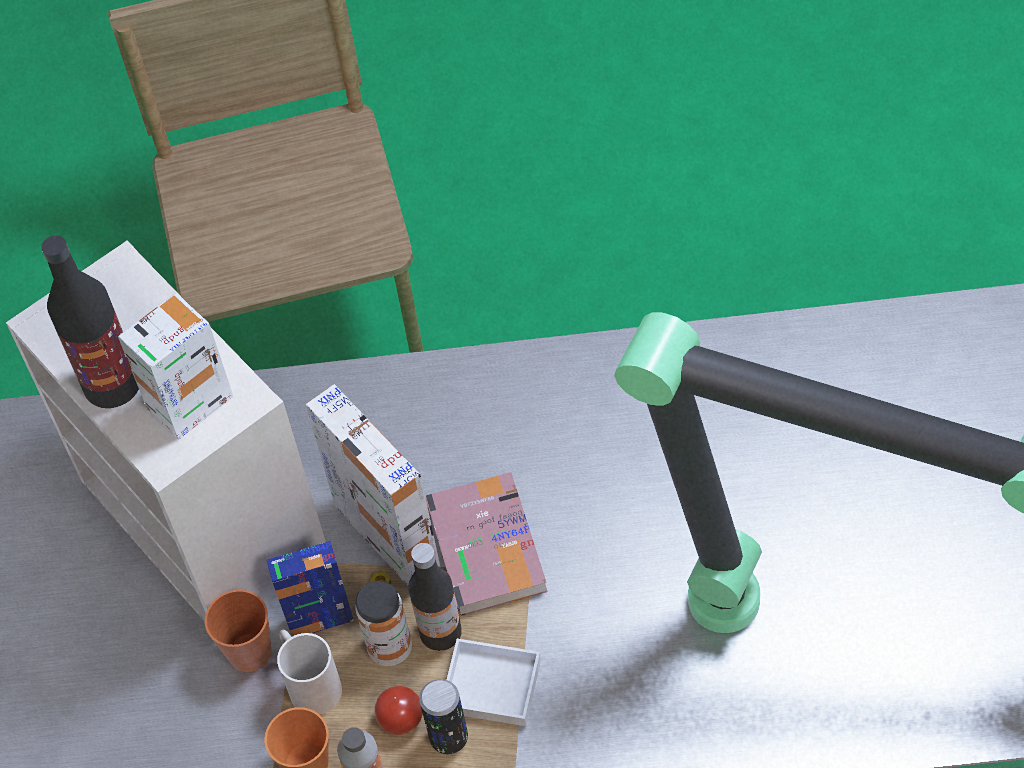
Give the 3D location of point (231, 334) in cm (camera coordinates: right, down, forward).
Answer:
(-58.4, -10.3, 450.7)

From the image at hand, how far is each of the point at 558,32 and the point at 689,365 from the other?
2.448 meters

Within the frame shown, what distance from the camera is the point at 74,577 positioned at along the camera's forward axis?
10.314 feet

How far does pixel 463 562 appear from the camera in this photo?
3.075 meters

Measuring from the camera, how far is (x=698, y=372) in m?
2.576

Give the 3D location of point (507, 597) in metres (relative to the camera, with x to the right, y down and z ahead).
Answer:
(-0.006, 0.301, 3.058)

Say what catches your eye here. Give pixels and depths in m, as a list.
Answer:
- bottle (433, 601): 2.915 m

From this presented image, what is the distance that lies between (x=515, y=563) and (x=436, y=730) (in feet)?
0.978

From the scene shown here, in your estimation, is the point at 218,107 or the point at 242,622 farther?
the point at 218,107

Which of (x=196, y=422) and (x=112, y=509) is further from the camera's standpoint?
(x=112, y=509)

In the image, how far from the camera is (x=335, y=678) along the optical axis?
9.719 ft

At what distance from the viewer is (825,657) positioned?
298.6 cm

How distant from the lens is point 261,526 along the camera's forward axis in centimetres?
294.6

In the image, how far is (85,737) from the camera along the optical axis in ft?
9.853

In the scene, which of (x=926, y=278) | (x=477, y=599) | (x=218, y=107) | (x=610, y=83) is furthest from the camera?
(x=610, y=83)

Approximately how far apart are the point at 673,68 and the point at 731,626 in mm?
2091

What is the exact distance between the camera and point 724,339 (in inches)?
129.34

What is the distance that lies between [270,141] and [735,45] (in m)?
1.199
